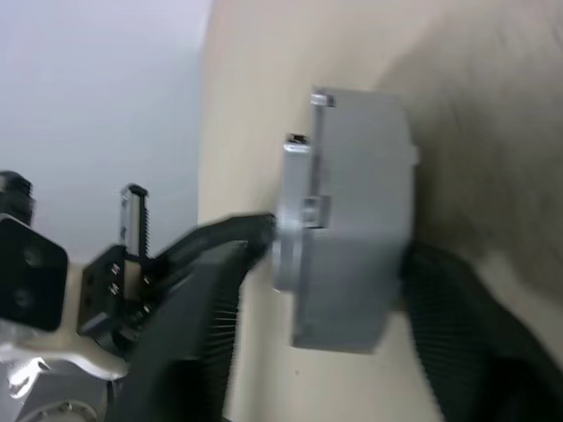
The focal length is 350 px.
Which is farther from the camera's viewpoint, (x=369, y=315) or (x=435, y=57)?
(x=435, y=57)

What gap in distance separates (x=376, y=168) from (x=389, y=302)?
3.6cm

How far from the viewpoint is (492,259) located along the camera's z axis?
0.316 feet

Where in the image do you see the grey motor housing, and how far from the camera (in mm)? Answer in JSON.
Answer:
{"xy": [354, 220], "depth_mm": 85}

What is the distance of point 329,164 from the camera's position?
90 millimetres

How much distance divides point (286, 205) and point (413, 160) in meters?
0.035

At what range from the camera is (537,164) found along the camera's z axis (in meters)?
0.089

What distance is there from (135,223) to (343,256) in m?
0.144

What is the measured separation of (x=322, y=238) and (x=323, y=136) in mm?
28

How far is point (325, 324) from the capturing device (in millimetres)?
98

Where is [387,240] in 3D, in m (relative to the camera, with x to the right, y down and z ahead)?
(0.026, 0.007, 0.086)

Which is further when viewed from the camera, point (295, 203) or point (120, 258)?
point (120, 258)

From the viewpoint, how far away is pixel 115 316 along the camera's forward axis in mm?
160

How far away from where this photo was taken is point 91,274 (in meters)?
0.176

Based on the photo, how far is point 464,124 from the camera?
4.35 inches

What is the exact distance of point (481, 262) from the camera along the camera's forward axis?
99 mm

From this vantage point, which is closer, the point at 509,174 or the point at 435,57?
the point at 509,174

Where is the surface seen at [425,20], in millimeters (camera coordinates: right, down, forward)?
(55, -73, 134)
